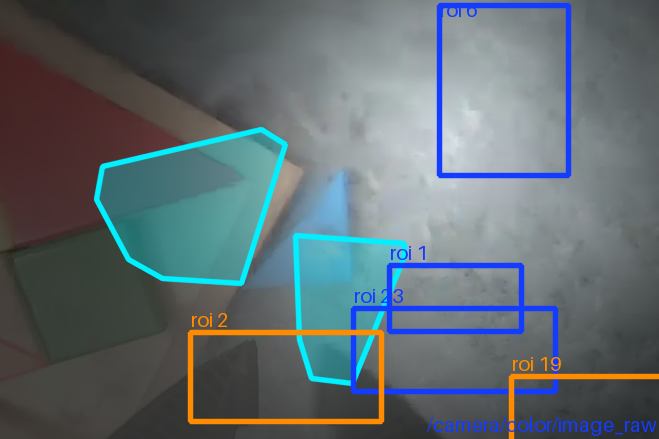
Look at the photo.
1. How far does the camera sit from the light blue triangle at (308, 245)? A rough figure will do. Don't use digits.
Sixteen centimetres.
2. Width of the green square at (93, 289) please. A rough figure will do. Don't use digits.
Four centimetres.
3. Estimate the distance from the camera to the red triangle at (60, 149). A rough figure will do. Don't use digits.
Fifteen centimetres.
